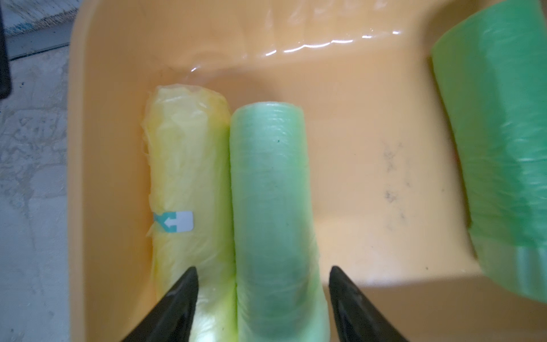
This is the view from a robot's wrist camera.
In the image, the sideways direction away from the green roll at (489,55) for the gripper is left.
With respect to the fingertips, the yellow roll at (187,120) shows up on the left side of the frame.
